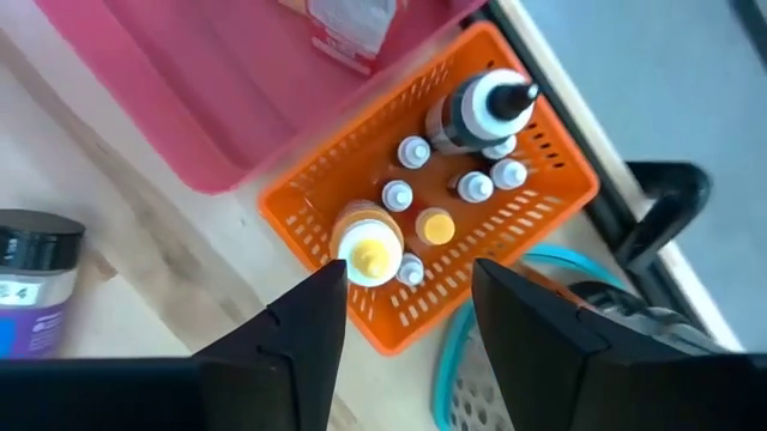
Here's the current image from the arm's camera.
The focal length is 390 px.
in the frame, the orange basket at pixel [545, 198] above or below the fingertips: above
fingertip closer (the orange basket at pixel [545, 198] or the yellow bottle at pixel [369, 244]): yellow bottle
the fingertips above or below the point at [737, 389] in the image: above
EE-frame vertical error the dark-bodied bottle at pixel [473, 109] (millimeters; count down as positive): -40
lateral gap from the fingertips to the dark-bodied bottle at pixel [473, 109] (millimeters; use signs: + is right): +28
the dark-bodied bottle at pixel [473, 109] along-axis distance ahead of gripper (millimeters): 73
